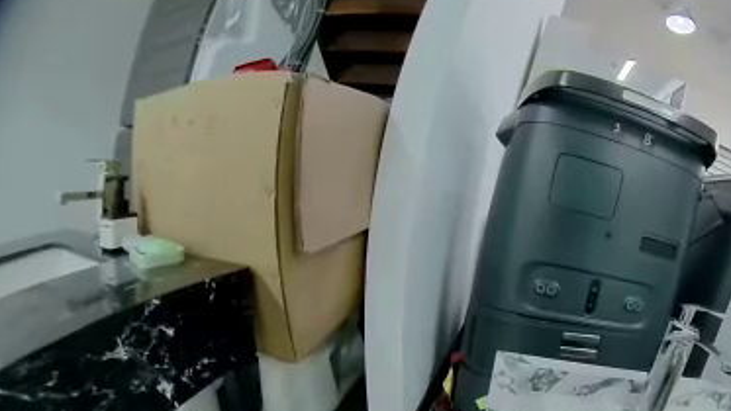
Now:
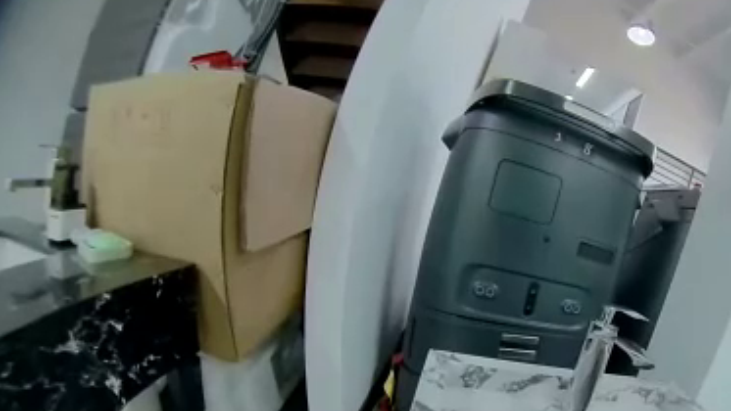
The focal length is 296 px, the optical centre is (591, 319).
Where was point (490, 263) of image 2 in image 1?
[551, 260]
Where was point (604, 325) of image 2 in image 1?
[684, 326]
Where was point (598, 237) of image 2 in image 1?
[661, 231]
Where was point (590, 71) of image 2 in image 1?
[631, 64]
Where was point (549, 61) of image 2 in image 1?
[594, 54]
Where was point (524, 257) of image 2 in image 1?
[585, 253]
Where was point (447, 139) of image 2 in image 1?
[502, 135]
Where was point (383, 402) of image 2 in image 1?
[441, 399]
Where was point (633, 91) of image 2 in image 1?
[676, 81]
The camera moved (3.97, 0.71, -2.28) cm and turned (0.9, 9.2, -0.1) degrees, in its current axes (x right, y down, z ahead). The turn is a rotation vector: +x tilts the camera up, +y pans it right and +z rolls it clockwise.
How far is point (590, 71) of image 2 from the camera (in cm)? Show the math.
Same point in image 1: (631, 64)
Lens distortion: too large to triangulate
Depth by eye ≈ 390.9 cm
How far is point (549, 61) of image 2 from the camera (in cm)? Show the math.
Same point in image 1: (594, 54)
Lens distortion: too large to triangulate
Depth by eye ≈ 373.6 cm
